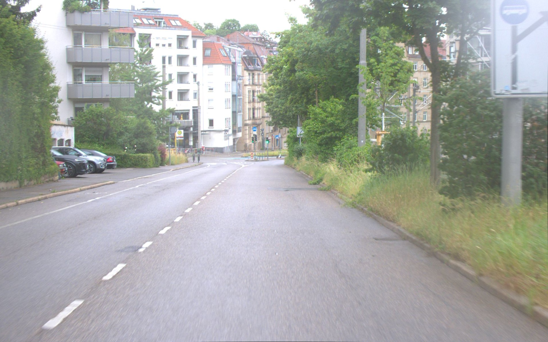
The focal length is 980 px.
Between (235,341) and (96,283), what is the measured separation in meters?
3.30

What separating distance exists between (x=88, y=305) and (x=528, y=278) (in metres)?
4.41

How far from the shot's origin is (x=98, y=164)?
5044 centimetres

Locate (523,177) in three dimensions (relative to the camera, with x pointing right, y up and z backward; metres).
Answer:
(3.52, -0.14, -13.68)

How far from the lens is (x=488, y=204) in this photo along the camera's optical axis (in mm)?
13626

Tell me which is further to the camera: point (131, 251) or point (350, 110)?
point (350, 110)

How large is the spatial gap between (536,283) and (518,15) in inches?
205

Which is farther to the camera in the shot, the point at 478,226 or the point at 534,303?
the point at 478,226

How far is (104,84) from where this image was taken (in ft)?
253

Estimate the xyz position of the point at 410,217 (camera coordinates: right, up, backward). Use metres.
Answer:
(2.61, -0.95, -18.46)

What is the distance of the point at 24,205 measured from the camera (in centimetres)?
2568

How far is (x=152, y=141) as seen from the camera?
74371 mm

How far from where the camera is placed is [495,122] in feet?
46.7

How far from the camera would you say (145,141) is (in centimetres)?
7430

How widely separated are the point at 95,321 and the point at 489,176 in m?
7.30

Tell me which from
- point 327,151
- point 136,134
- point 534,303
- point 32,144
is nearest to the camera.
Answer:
point 534,303

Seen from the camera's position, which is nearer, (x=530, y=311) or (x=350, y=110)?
(x=530, y=311)

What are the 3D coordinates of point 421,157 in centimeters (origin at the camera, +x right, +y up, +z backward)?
(365, 25, -2398)

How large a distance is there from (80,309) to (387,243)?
773cm

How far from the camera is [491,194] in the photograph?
1563cm

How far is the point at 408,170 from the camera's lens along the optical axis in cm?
2411

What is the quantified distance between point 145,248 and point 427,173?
33.7 ft

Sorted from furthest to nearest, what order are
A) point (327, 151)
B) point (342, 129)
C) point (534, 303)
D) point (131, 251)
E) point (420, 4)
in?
1. point (327, 151)
2. point (342, 129)
3. point (420, 4)
4. point (131, 251)
5. point (534, 303)
